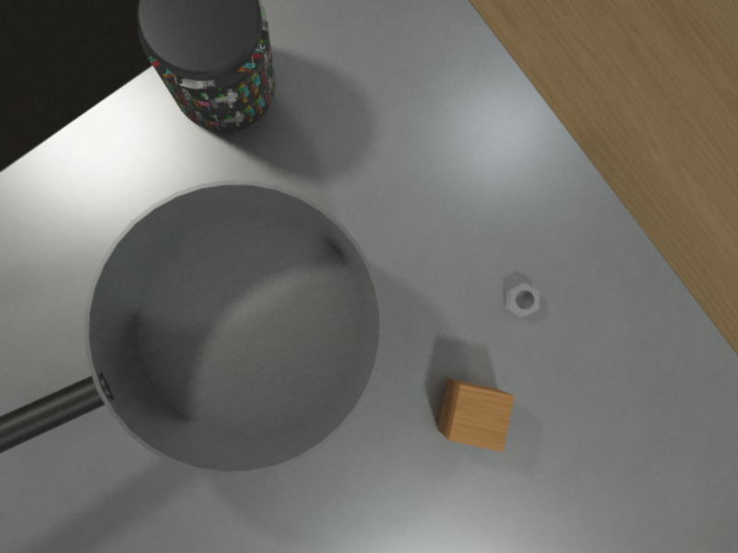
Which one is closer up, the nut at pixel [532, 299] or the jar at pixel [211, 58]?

Checking the nut at pixel [532, 299] against the jar at pixel [211, 58], the one with less depth is the jar.

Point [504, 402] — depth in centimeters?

The camera's distance to point [504, 402] comes out to 53.0 cm.

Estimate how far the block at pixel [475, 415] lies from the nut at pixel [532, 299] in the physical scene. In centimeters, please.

The distance separating the nut at pixel [532, 299] and the block at pixel [475, 415] is roughly 11.8 cm.

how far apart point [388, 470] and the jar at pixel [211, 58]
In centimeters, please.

The segment joining point [388, 470] and the jar at pixel [211, 58] has a length of 35.8 cm.

